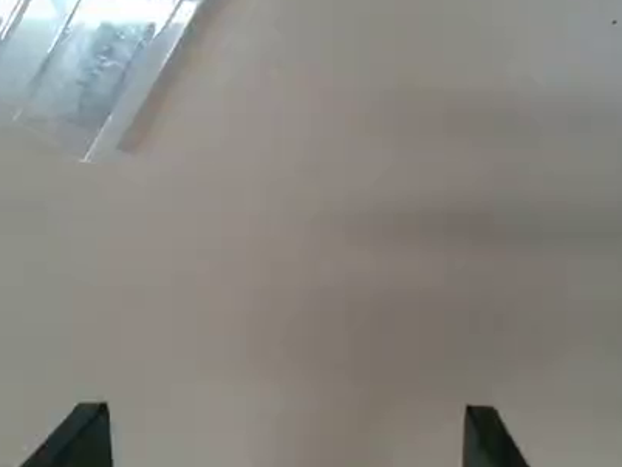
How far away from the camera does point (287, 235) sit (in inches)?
22.69

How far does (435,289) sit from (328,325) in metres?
0.112

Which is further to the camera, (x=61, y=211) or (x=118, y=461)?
(x=118, y=461)

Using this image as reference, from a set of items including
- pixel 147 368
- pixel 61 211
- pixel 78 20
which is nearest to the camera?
pixel 78 20

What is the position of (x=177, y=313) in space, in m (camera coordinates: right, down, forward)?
(-0.132, 0.079, 0.600)

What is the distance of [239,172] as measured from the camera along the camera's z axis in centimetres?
55.9

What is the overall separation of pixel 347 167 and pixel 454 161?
0.099 meters

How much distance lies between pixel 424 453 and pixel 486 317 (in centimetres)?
16.8

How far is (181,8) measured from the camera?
0.514m

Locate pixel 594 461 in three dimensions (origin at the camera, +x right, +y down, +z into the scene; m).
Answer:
(0.309, 0.248, 0.648)

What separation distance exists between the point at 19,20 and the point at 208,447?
0.455 metres

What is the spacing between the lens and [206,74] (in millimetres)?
533

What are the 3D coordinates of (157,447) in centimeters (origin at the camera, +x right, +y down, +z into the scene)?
(-16.4, 22.8, 64.6)

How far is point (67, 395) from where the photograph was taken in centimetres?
62.8

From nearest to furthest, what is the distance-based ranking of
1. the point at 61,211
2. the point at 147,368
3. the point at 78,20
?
the point at 78,20 → the point at 61,211 → the point at 147,368

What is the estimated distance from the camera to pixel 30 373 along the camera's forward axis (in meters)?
0.621

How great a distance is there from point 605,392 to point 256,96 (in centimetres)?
46.8

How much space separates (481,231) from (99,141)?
36.7cm

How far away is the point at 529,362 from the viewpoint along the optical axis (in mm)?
614

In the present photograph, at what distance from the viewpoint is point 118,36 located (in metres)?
0.520

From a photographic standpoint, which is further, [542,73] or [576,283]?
[576,283]

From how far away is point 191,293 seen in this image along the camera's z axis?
594mm

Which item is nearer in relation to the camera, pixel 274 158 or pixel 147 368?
pixel 274 158
